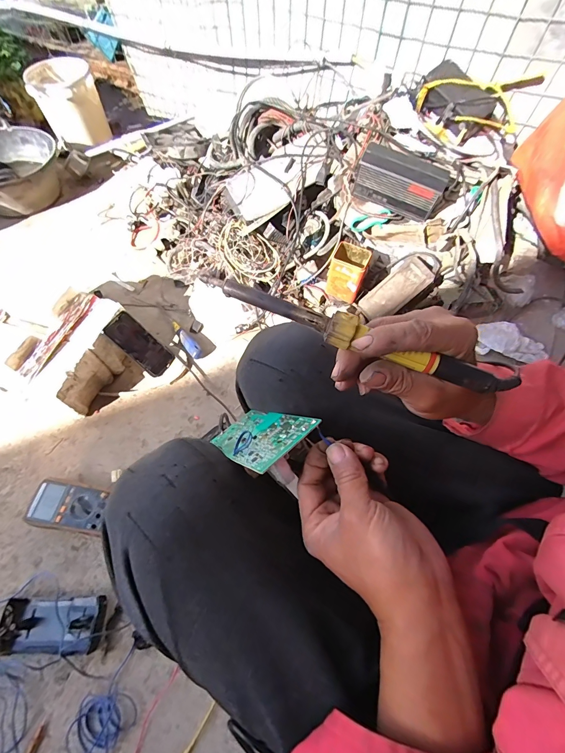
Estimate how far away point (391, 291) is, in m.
0.86
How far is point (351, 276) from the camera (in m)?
0.85
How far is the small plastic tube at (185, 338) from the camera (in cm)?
89.8
